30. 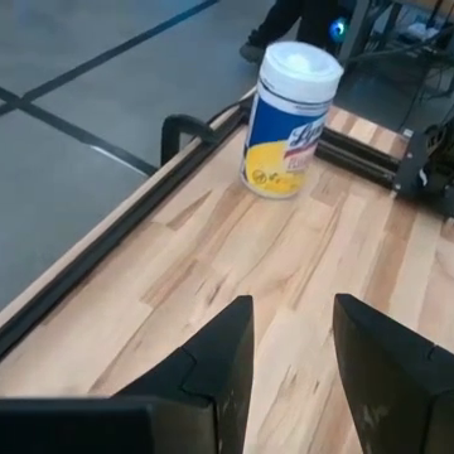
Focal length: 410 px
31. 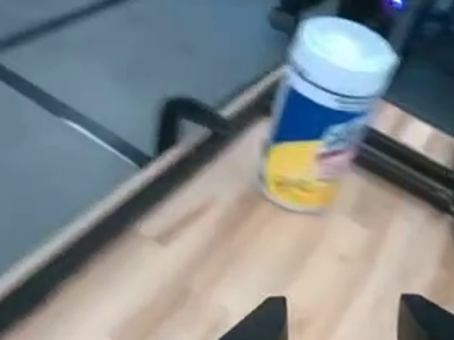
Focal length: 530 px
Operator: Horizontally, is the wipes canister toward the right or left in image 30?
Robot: right
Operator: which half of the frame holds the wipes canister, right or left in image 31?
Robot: right
